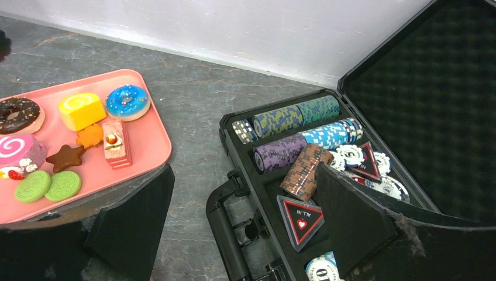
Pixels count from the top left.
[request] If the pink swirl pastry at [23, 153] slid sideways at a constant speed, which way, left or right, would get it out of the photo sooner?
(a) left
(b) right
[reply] (a)
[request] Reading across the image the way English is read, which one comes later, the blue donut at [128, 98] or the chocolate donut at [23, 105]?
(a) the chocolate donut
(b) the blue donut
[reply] (b)
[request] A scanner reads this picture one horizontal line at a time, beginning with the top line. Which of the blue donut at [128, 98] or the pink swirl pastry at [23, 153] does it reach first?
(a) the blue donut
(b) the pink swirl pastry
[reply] (a)
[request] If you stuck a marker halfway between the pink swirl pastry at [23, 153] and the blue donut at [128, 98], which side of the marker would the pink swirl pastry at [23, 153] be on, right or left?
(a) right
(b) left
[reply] (b)
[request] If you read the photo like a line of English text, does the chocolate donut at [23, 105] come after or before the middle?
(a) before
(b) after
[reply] (a)
